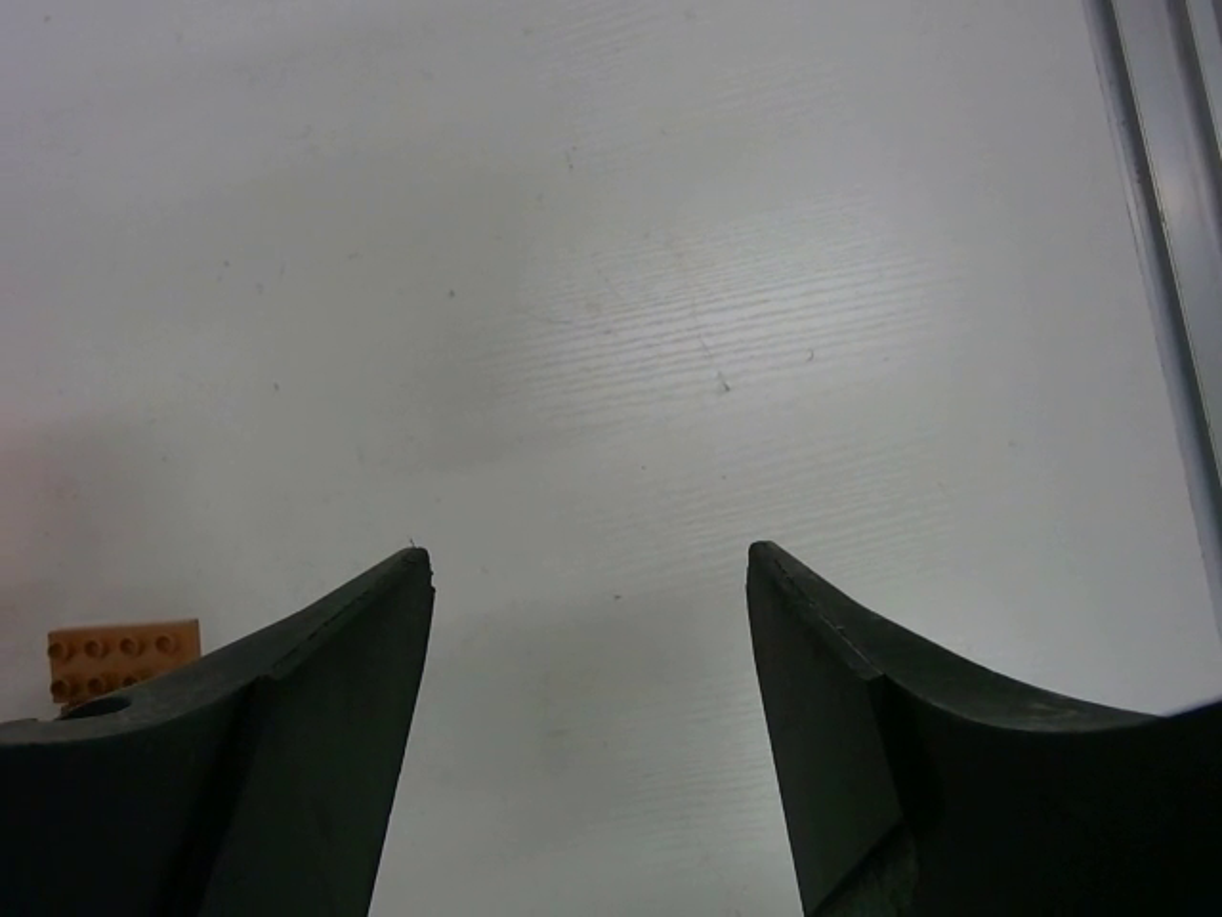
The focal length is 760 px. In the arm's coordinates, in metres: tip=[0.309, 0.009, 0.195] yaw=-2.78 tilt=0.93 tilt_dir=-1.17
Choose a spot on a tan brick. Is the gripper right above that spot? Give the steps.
Tan brick: pixel (125, 660)
Spot straight below the gripper: (630, 532)
Gap right in the picture: about -0.219 m
Gap up in the picture: about -0.053 m
Picture right, in the arm's axes = (cos(yaw), sin(yaw)) = (cos(-2.78), sin(-2.78)) = (-0.935, -0.354)
Picture up, in the arm's axes = (-sin(yaw), cos(yaw)) = (0.354, -0.935)
Move = gap right * picture right + gap up * picture up = -0.219 * (-0.935, -0.354) + (-0.053) * (0.354, -0.935) = (0.186, 0.127) m
Goal = tip + move = (0.309, 0.009) + (0.186, 0.127) = (0.495, 0.136) m
Distance to move = sqrt(0.186^2 + 0.127^2) = 0.225 m
Lined up (within 0.02 m)? 0.225 >= 0.02, so no
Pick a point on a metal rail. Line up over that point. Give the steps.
Metal rail: pixel (1165, 211)
Spot straight below the gripper: (630, 532)
Gap right in the picture: about 0.224 m
Gap up in the picture: about 0.129 m
Picture right, in the arm's axes = (cos(yaw), sin(yaw)) = (cos(-2.78), sin(-2.78)) = (-0.935, -0.354)
Picture up, in the arm's axes = (-sin(yaw), cos(yaw)) = (0.354, -0.935)
Move = gap right * picture right + gap up * picture up = 0.224 * (-0.935, -0.354) + 0.129 * (0.354, -0.935) = (-0.164, -0.200) m
Goal = tip + move = (0.309, 0.009) + (-0.164, -0.200) = (0.145, -0.191) m
Distance to move = sqrt((-0.164)^2 + (-0.200)^2) = 0.259 m
Already lined up (within 0.02 m)? 0.259 >= 0.02, so no
